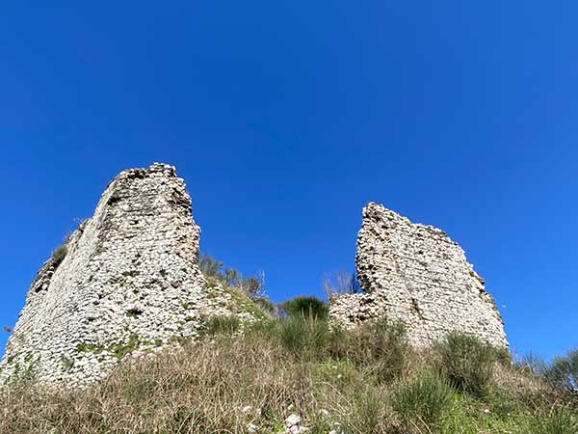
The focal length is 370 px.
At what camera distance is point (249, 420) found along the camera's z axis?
4.24 m

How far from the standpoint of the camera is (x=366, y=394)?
13.6ft

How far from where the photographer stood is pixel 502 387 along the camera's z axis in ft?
19.3

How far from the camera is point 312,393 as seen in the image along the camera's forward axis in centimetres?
470

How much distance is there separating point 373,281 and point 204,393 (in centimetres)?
769

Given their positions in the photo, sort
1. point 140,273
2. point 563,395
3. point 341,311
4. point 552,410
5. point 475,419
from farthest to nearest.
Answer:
point 341,311 → point 140,273 → point 563,395 → point 475,419 → point 552,410

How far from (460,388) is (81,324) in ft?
25.4

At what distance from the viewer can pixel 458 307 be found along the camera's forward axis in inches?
472

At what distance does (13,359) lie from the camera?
926cm

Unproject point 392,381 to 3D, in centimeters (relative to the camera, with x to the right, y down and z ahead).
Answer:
(157, 249, 559)

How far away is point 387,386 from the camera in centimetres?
532

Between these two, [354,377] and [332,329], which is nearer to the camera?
[354,377]

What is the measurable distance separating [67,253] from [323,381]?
11.2 metres

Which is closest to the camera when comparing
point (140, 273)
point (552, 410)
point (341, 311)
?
point (552, 410)

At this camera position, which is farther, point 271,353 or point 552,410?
point 271,353

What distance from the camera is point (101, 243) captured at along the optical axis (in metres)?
9.93

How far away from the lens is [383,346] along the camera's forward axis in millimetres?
6949

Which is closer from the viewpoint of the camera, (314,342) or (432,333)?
(314,342)

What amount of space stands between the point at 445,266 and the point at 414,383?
31.1 ft

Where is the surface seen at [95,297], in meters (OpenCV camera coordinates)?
(-4.56, 1.90, 8.70)

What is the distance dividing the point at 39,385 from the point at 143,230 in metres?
4.95

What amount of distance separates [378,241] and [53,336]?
31.2 feet

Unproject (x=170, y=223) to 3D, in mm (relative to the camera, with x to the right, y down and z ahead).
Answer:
(-3311, 176, 10344)
